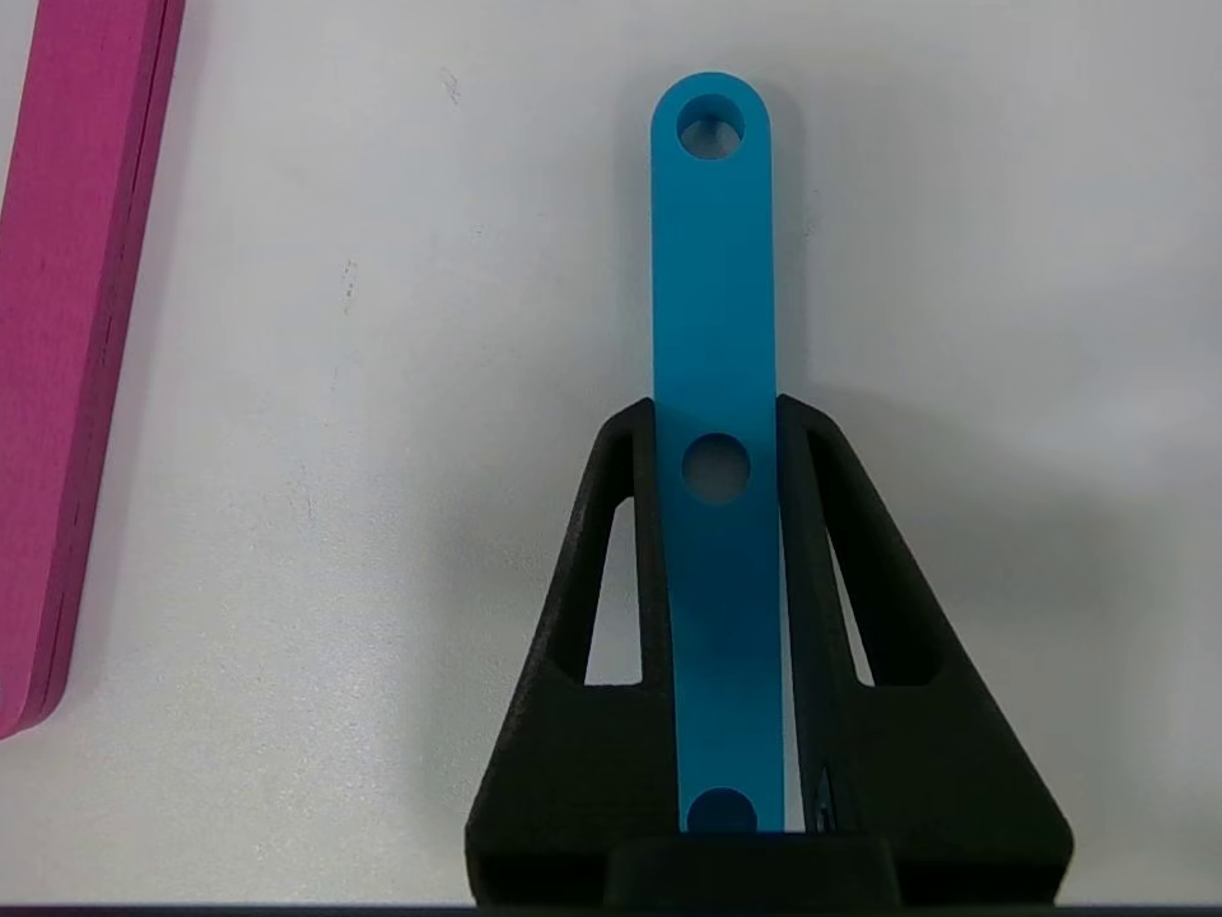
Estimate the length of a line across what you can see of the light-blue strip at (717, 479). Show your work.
Physical span ≈ 10.1 cm
Endpoints: (707, 73), (725, 788)
Span in the image = √((725 − 707)² + (788 − 73)²) = 715 px
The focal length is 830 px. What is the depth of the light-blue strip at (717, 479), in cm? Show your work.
Distance from the camera = focal length × physical span / span in the image = 830 × 10.1 / 715 = 11.7 cm
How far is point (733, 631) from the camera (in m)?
0.12
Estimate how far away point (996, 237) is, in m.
0.12
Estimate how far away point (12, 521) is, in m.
0.12
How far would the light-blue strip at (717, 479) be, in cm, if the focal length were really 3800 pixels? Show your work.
Distance from the camera = focal length × physical span / span in the image = 3800 × 10.1 / 715 = 53.7 cm
